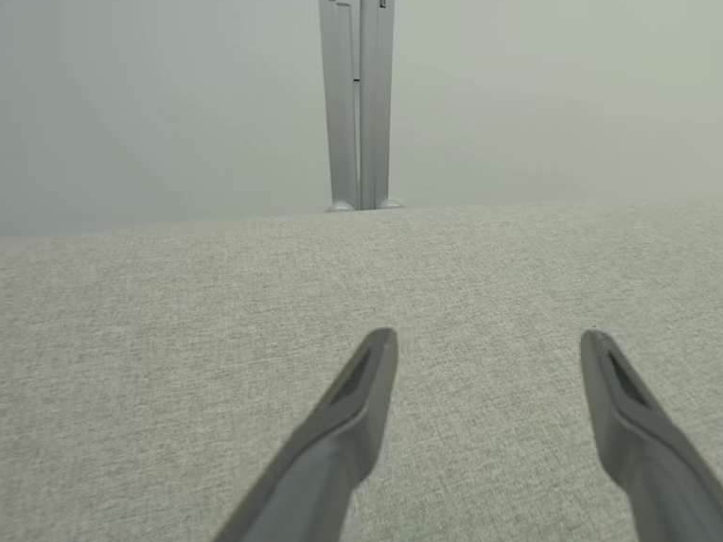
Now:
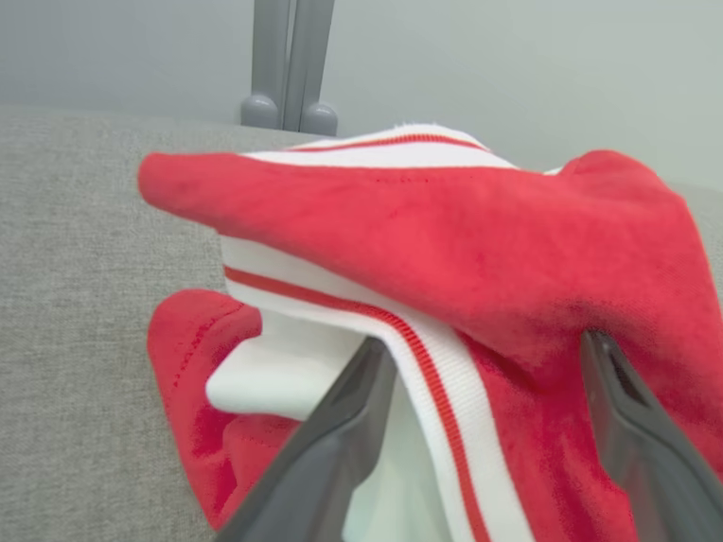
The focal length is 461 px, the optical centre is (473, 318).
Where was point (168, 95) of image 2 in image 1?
[267, 218]
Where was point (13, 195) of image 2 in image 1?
[189, 274]
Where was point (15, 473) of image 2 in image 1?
[229, 454]
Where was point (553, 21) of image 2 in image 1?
[576, 85]
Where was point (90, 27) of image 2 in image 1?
[204, 176]
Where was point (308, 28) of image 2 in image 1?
[372, 141]
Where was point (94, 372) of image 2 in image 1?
[274, 380]
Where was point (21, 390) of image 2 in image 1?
[223, 397]
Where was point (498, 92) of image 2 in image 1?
[539, 157]
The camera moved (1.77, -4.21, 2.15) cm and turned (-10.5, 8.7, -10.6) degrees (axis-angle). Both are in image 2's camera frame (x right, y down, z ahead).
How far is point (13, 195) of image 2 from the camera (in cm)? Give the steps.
In image 1: (189, 274)
Lens distortion: too large to triangulate
Depth by eye ≈ 17.8 cm
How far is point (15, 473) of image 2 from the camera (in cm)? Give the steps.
In image 1: (229, 454)
Lens distortion: too large to triangulate
Depth by eye ≈ 12.1 cm
